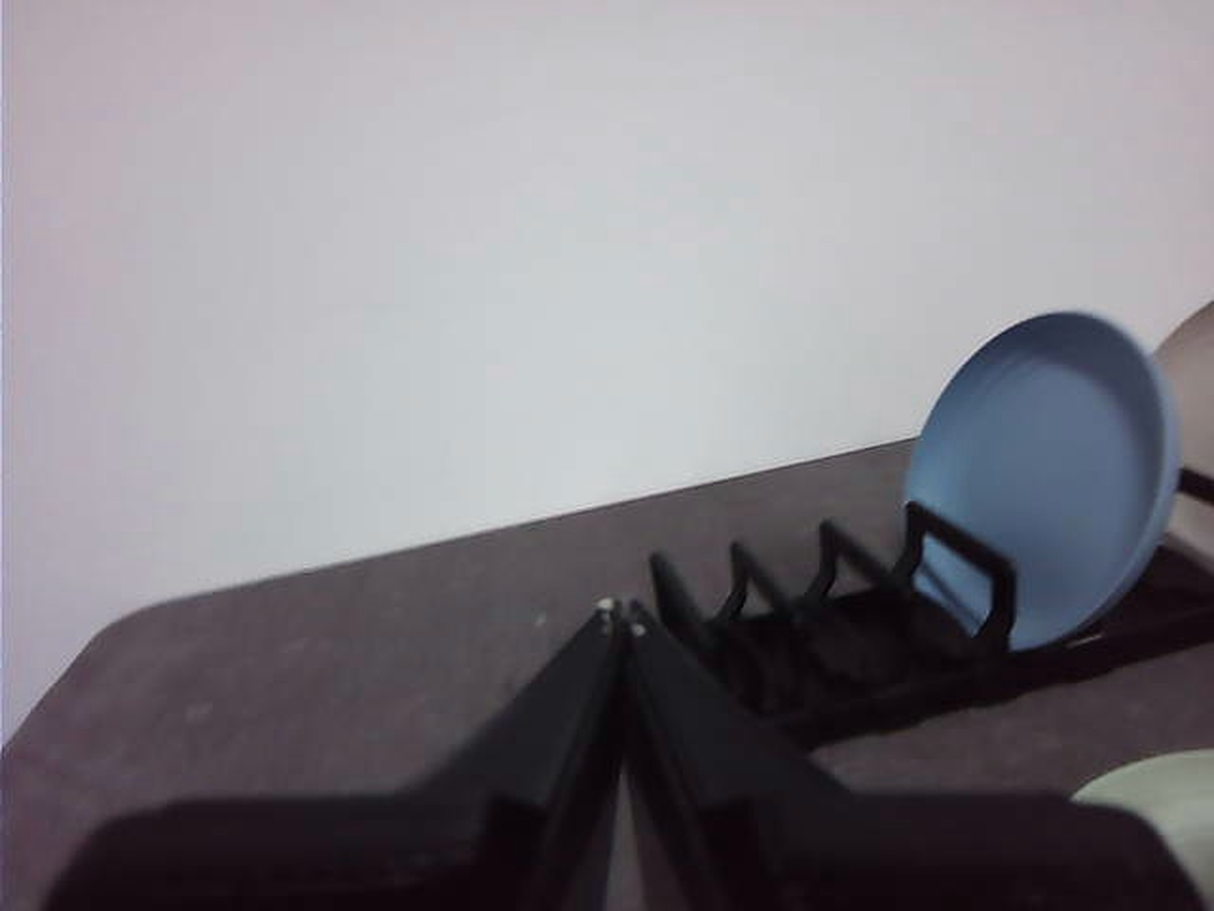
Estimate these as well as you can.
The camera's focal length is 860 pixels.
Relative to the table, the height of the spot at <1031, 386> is 5.4 inches.
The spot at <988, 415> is 4.6 inches above the table.
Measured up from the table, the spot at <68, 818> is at 0.0 inches.
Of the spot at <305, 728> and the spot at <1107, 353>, the spot at <305, 728> is lower.
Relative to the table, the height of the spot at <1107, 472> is 4.3 inches.
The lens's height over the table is 12.0 inches.
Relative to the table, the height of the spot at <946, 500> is 2.6 inches.
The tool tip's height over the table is 9.4 inches.
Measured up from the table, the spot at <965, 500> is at 2.7 inches.
